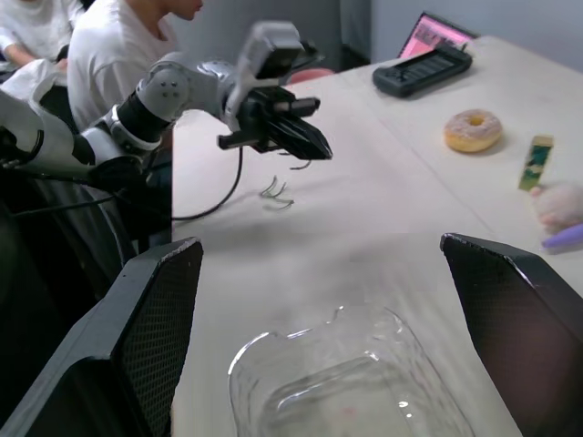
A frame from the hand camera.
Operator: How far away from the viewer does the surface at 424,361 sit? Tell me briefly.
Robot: 324mm from the camera.
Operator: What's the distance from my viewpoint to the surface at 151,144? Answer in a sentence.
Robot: Its depth is about 434mm.
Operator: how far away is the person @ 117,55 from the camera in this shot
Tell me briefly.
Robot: About 835mm from the camera.
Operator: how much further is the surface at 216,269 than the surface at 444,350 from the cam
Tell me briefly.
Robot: 119mm, approximately.
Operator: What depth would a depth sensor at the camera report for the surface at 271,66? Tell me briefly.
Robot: Roughly 335mm.
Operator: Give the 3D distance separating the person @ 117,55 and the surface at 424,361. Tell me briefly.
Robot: ~906mm
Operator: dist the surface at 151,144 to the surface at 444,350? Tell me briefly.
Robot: Best guess: 396mm.
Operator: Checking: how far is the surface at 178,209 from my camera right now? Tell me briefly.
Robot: Roughly 549mm from the viewpoint.
